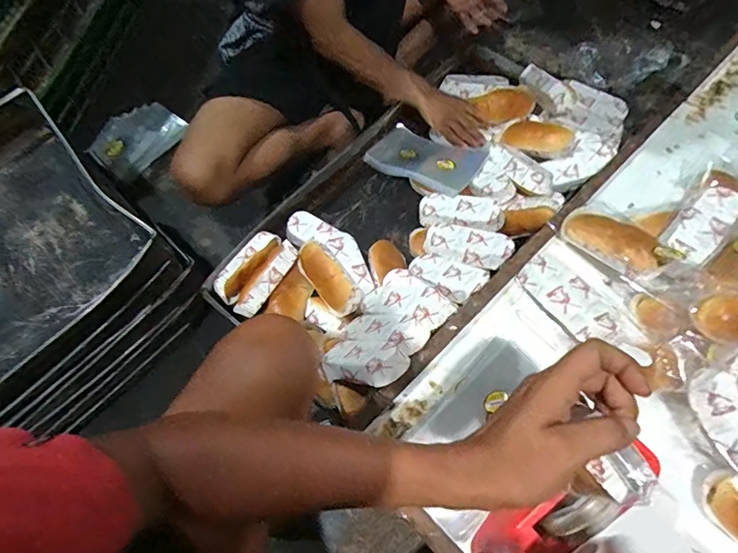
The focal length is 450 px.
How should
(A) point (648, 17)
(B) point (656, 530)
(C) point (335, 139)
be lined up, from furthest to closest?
1. (A) point (648, 17)
2. (C) point (335, 139)
3. (B) point (656, 530)

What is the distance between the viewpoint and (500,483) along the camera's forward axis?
0.955 feet

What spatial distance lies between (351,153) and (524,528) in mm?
707

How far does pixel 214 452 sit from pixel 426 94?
79.8 cm

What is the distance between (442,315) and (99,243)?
0.561m

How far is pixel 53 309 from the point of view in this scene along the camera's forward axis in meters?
0.657

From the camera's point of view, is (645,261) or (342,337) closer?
(645,261)

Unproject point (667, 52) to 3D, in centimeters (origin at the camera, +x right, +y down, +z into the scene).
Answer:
(78.3, -59.6, 127.1)

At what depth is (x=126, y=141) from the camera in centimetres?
117.8

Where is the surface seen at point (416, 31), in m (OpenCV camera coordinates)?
(0.104, -0.562, 1.037)

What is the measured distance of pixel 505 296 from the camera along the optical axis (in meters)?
0.668

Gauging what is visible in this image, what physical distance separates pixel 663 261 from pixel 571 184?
277 mm

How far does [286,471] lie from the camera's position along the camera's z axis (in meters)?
0.334

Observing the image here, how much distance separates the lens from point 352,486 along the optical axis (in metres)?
0.320

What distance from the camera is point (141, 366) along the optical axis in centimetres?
84.0

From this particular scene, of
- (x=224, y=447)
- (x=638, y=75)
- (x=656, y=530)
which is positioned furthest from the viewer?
(x=638, y=75)

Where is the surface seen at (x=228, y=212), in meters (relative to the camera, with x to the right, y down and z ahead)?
(-0.334, -0.150, 1.022)

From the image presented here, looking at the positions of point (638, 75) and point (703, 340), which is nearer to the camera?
point (703, 340)

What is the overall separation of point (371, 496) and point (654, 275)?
504mm

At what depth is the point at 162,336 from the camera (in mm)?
829

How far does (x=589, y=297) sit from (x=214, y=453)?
51.5 centimetres

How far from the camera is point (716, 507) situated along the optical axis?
1.853 ft
